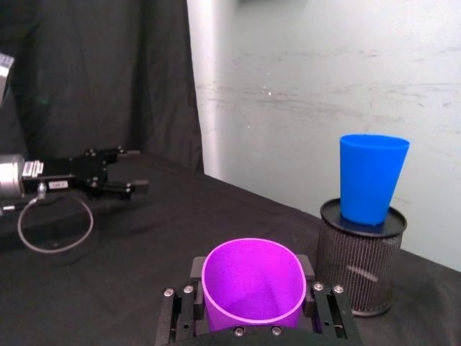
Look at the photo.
Input: what length is the blue cup at <372, 158>
No need to be exact.
Output: 0.10 metres
Input: Compute the depth of the blue cup at <372, 158> in camera coordinates. No need to be exact.
Output: 0.26 metres
Input: Quick one: depth of the purple cup at <253, 279>? No need to be exact.
Output: 0.17 metres
